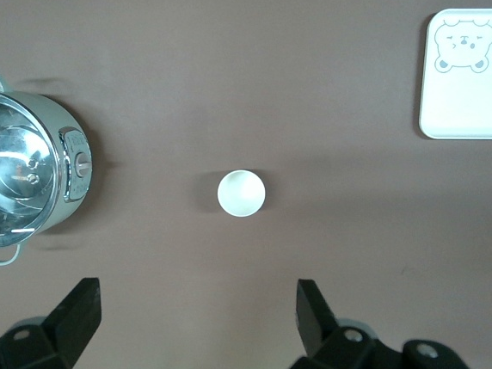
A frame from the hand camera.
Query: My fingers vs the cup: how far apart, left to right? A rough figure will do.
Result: Right: 5 cm
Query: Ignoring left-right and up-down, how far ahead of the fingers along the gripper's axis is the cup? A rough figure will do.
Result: 42 cm
